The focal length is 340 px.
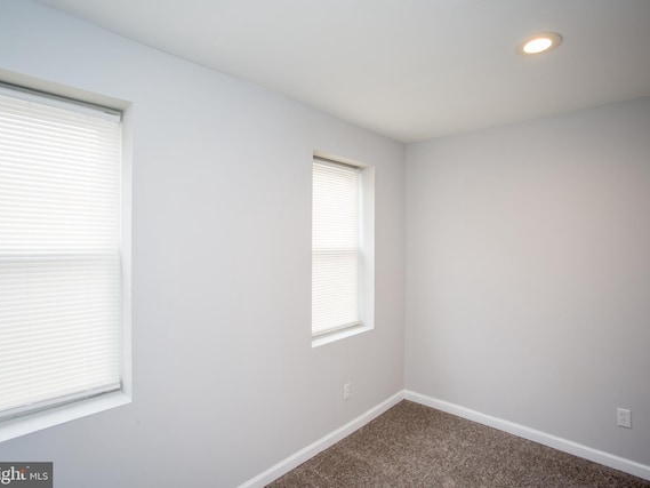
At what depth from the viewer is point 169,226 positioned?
1805 mm

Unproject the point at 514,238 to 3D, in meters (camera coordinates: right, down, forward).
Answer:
(1.58, -0.05, 2.80)

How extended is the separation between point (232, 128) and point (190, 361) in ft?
4.39

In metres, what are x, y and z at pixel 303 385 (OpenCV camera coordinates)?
(-0.15, 1.01, 2.45)

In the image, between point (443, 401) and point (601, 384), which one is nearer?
point (601, 384)

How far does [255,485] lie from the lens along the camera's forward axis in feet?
7.01

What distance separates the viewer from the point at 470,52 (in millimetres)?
1716

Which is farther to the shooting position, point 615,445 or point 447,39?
point 615,445

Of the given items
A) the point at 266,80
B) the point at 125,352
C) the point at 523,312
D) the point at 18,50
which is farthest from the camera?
the point at 523,312

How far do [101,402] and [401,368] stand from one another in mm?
2597

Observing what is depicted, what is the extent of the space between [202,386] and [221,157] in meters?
1.29

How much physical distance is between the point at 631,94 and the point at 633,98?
0.12m

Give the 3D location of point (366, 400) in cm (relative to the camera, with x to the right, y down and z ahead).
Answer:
(36, 137, 300)

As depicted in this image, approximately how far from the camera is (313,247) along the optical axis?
2784mm

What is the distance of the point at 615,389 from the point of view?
7.71 ft

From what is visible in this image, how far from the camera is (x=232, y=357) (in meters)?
2.05

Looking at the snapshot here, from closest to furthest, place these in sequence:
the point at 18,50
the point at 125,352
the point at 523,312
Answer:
the point at 18,50 < the point at 125,352 < the point at 523,312

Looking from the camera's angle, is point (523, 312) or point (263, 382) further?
point (523, 312)

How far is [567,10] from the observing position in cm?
138

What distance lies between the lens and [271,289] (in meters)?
2.25

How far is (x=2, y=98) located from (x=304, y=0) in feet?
4.37

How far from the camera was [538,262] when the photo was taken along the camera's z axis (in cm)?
268

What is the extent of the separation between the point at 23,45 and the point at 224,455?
2183mm
